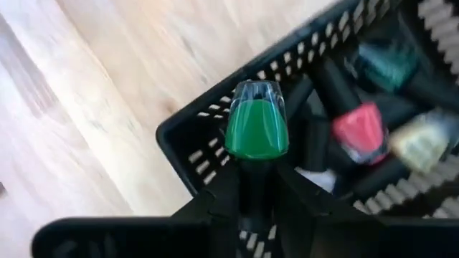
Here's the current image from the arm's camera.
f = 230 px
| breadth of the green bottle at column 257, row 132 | 0.022 meters |
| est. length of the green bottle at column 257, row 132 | 0.031 meters |
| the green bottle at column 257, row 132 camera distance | 0.087 meters |
